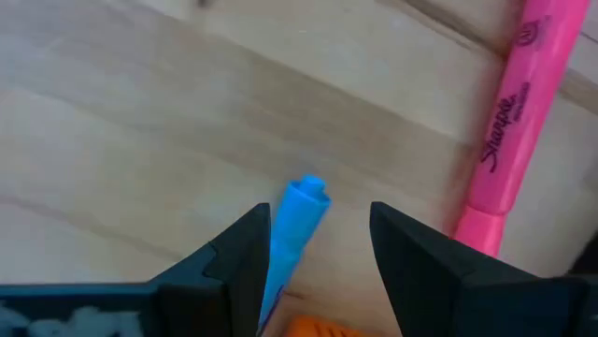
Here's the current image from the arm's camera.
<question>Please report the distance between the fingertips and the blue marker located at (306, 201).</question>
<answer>20 millimeters.</answer>
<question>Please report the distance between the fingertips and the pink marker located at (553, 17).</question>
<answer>112 millimeters.</answer>
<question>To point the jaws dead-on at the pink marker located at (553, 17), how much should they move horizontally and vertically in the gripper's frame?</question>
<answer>85 millimeters to the right / 68 millimeters up.</answer>
